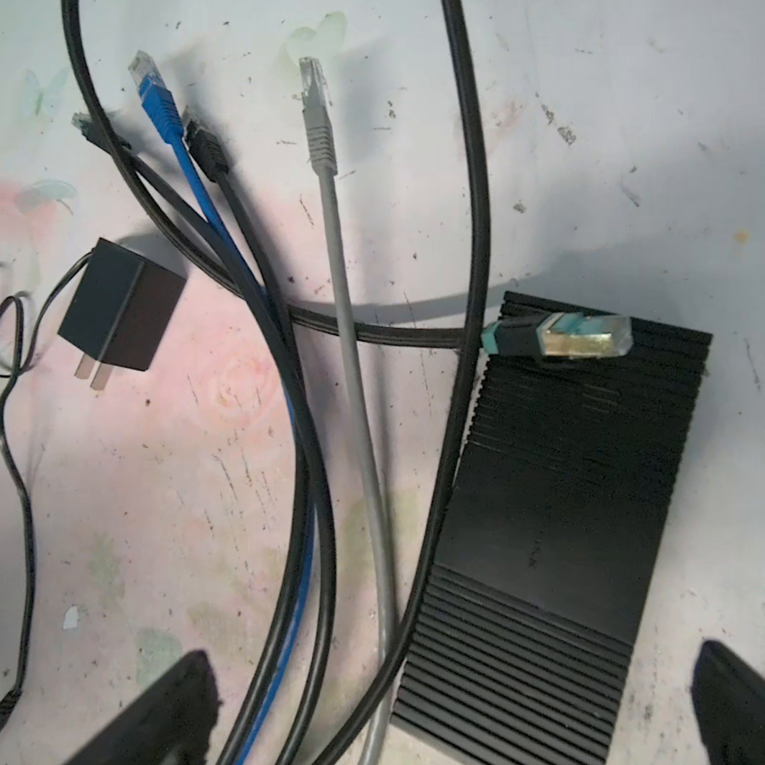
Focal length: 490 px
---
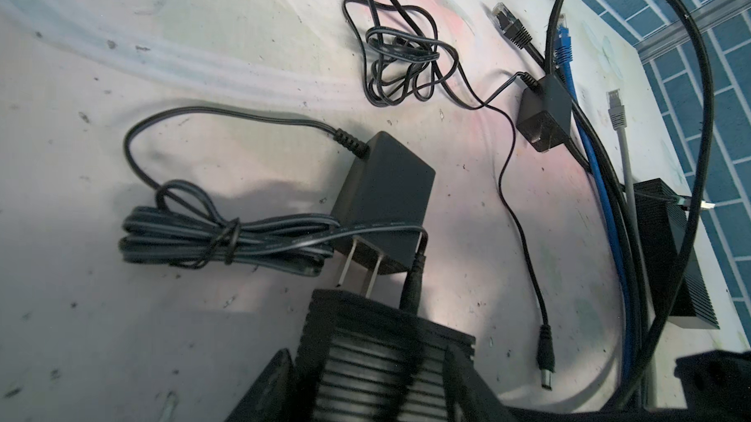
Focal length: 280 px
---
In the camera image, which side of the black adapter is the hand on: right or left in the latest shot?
left

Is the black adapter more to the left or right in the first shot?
left

